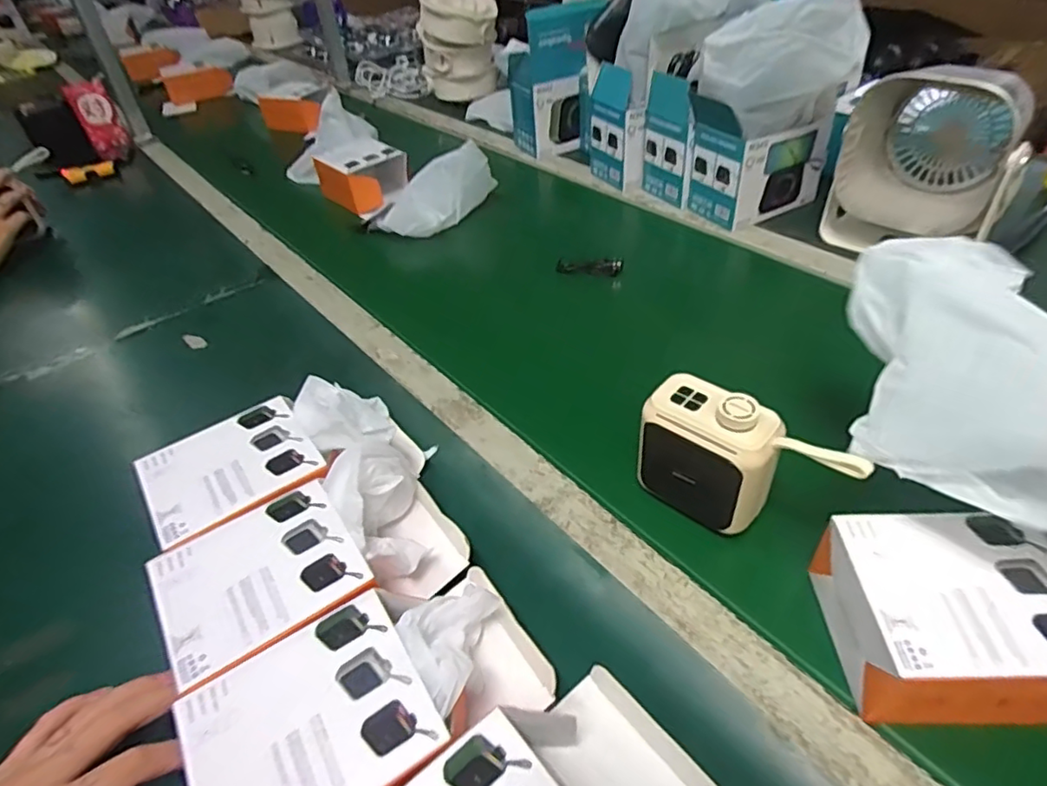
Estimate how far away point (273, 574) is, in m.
0.35
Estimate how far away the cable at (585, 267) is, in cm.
69.5
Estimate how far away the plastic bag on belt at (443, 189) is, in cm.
79.1
